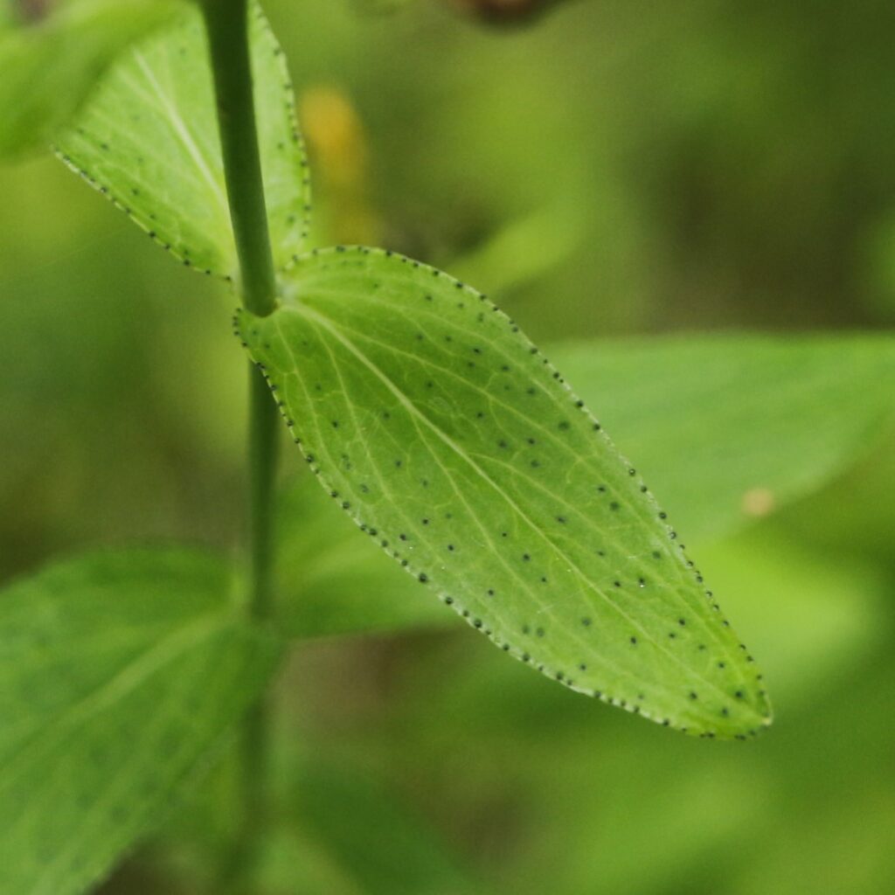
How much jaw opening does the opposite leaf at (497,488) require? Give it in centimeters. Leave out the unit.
1.0
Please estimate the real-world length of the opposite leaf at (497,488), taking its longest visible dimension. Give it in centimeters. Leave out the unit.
2.8
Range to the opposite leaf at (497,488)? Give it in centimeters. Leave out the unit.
7.8
